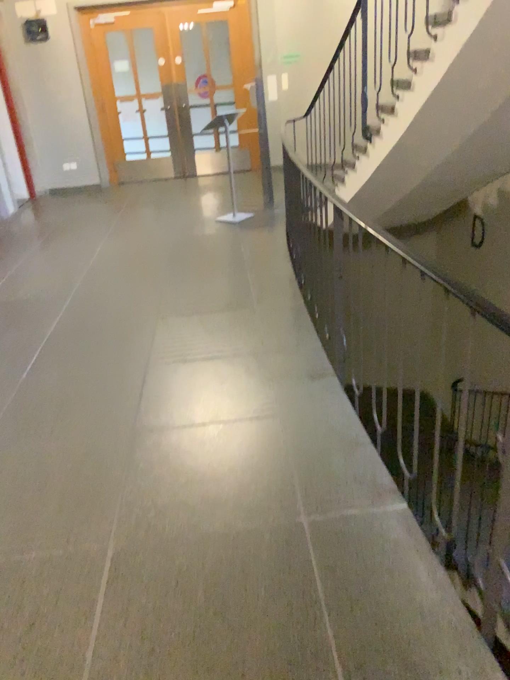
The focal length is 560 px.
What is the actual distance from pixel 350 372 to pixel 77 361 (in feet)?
5.40

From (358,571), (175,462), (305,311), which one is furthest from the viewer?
(305,311)

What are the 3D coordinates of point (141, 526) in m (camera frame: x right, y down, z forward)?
(-0.41, 0.70, 2.04)

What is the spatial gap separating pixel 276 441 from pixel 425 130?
242 cm

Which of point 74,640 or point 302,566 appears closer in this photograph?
point 74,640

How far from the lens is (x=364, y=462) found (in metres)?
2.26

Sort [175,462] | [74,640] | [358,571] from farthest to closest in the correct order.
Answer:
[175,462]
[358,571]
[74,640]

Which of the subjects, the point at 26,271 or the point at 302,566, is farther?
the point at 26,271

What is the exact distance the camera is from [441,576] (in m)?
1.73

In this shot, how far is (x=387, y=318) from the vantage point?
2057mm

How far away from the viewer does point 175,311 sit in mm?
3852

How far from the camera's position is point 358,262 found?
2268 mm

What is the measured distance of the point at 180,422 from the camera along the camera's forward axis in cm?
262

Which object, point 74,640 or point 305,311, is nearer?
point 74,640

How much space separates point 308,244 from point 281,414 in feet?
4.68

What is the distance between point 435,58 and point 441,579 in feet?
8.76

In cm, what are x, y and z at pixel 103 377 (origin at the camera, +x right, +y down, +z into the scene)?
(-82, 24, 307)

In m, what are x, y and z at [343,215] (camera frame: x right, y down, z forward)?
(0.38, -0.51, 2.44)

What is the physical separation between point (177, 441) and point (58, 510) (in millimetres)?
568

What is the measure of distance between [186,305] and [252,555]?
229 centimetres

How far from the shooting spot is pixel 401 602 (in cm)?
166

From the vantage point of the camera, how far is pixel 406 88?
3.59 m

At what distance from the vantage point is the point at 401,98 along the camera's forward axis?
3689 millimetres
